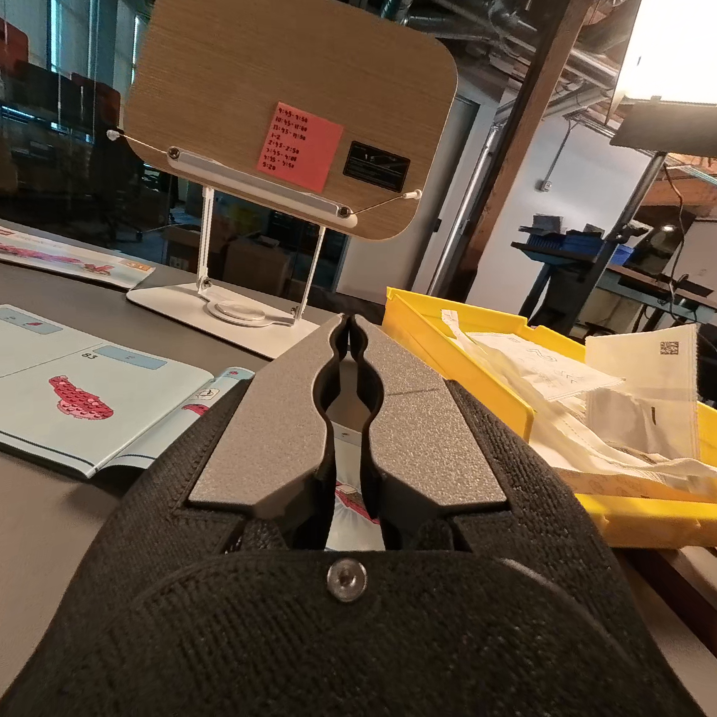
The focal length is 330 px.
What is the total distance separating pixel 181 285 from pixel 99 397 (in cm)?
29.5

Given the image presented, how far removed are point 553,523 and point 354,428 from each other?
233 millimetres

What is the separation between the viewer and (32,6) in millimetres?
3327

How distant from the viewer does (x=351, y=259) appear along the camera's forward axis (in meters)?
4.031

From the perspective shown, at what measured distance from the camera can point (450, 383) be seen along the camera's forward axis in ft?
0.318

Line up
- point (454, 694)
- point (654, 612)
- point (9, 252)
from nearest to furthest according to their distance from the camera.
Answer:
point (454, 694)
point (654, 612)
point (9, 252)

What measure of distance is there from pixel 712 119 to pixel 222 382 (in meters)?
0.879

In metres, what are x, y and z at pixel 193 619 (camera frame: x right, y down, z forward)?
(-0.023, 0.036, 0.047)

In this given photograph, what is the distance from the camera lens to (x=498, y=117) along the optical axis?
380.4 cm

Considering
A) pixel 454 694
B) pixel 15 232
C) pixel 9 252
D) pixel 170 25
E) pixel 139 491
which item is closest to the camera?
pixel 454 694

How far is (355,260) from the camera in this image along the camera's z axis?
4043mm

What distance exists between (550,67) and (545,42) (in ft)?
0.611

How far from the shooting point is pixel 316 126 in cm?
36.6

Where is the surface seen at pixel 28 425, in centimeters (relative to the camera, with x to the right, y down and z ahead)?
(-18.2, 3.6, 18.1)

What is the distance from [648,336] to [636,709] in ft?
1.124

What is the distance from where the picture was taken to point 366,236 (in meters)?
0.380

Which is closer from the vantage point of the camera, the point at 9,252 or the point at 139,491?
the point at 139,491

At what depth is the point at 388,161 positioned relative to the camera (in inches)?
14.75

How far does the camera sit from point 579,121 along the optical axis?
13.757ft

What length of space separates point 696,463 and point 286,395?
231 mm

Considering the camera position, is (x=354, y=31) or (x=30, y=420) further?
(x=354, y=31)

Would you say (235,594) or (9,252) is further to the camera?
(9,252)

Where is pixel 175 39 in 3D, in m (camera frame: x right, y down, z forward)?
(-0.200, -0.348, 0.346)
